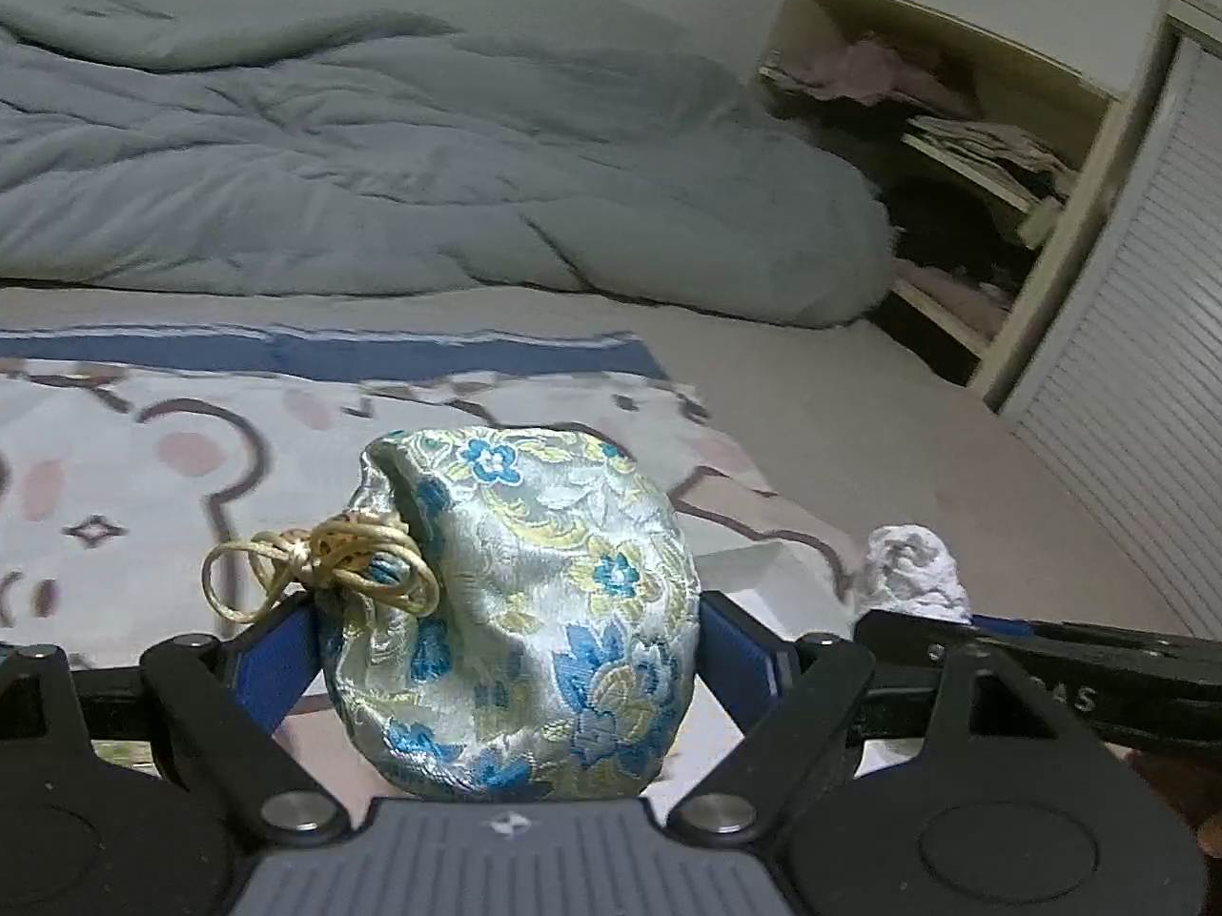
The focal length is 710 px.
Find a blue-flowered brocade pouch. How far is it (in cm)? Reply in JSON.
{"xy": [549, 674], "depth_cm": 11.4}
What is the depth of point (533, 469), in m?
0.138
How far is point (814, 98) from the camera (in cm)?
125.7
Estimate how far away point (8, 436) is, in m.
0.390
